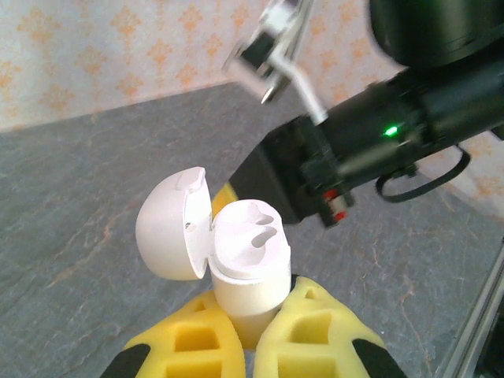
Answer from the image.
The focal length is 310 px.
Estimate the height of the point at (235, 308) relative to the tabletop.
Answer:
It's 0.318 m up.
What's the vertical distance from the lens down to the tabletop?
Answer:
The camera is at 0.389 m.
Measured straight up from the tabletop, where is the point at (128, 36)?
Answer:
It's 0.133 m up.
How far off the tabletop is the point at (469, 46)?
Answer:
It's 0.358 m up.
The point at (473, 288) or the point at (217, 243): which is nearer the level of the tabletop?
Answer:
It's the point at (473, 288).
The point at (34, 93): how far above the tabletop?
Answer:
It's 0.053 m up.
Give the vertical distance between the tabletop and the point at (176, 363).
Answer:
Its height is 0.324 m.
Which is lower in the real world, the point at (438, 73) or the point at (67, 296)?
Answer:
It's the point at (67, 296).
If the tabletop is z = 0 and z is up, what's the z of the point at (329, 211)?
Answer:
It's 0.264 m up.
